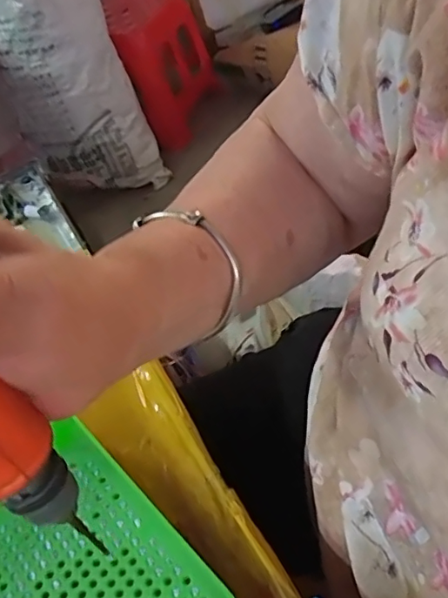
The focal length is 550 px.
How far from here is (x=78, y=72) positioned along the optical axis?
1.317m

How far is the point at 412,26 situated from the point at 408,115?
3.7 cm

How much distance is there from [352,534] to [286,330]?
19.9cm

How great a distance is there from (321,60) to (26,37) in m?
1.163

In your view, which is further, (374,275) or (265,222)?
(265,222)

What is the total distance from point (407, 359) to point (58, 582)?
212 millimetres

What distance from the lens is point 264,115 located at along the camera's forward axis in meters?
0.346

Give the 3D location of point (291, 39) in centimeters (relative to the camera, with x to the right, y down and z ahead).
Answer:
(20.1, -76.1, 162.4)

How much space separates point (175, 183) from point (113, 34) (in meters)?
0.426

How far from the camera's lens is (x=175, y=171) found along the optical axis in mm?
1694

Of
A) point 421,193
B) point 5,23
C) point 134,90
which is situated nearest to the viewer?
point 421,193

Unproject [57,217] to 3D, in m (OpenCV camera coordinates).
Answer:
(-0.143, -0.070, 0.487)

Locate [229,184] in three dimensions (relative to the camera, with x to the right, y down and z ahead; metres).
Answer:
(0.003, -0.060, 0.291)

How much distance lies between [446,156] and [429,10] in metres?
0.051

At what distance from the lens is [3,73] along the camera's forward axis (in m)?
1.306

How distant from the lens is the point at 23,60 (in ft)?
4.209

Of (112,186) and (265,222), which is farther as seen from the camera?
(112,186)

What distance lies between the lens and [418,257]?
21.2 cm

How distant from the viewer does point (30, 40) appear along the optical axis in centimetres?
123.8

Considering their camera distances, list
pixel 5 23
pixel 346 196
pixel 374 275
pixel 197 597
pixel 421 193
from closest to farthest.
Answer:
pixel 421 193 → pixel 374 275 → pixel 197 597 → pixel 346 196 → pixel 5 23

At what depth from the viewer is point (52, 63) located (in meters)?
1.294

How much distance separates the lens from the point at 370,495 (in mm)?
296

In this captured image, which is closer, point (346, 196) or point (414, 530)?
point (414, 530)
